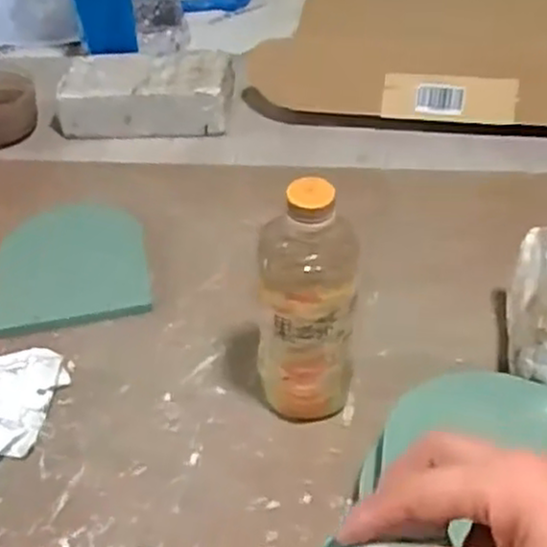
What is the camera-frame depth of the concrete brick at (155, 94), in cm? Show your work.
Edges: (55, 96), (233, 93)
Actual span parallel to the image plane ≈ 21.7 cm
Span in the image = √((233 - 55)² + (96 - 93)²) = 178 px
Focal length ≈ 750 px
Distance from the camera = focal length × actual span / span in the image = 750 × 21.7 / 178 = 91.4 cm
